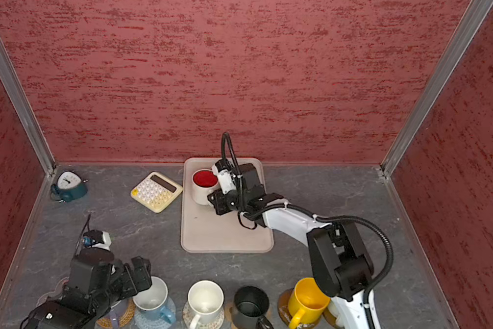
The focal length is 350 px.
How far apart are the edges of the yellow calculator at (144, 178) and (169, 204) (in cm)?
13.1
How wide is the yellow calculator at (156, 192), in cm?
12.8
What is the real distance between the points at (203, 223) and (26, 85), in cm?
66.1
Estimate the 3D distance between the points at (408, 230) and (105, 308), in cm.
96.6
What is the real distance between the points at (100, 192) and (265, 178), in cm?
54.8
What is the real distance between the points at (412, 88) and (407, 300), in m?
0.601
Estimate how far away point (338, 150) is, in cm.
121.3
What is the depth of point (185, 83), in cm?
101.3
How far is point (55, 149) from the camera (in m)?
1.229
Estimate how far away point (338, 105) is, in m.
1.076
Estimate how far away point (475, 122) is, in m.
0.879
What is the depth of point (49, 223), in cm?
108.7
